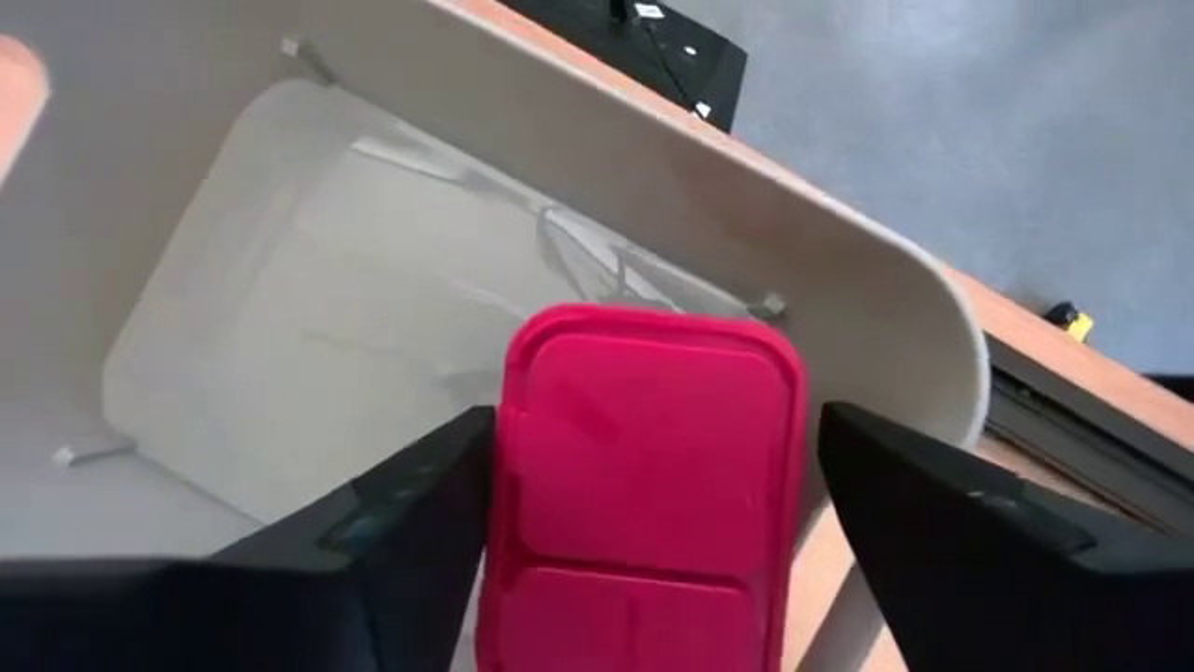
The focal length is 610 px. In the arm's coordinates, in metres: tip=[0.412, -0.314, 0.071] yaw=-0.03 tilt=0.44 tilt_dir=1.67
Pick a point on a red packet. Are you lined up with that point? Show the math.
Red packet: at (646, 490)
Spot straight below the gripper: (657, 441)
Error right in the image ~ -0.002 m
Error up in the image ~ -0.005 m
Image right, in the arm's axes = (cos(yaw), sin(yaw)) = (cos(-0.03), sin(-0.03)) = (1.000, -0.030)
Image up, in the arm's axes = (-sin(yaw), cos(yaw)) = (0.030, 1.000)
Move = error right * image right + error up * image up = -0.002 * (1.000, -0.030) + (-0.005) * (0.030, 1.000) = (-0.002, -0.005) m
Goal = tip + move = (0.412, -0.314) + (-0.002, -0.005) = (0.410, -0.319) m
Length of the move = sqrt((-0.002)**2 + (-0.005)**2) = 0.005 m
Lined up (within 0.02 m)? 0.005 < 0.02, so yes
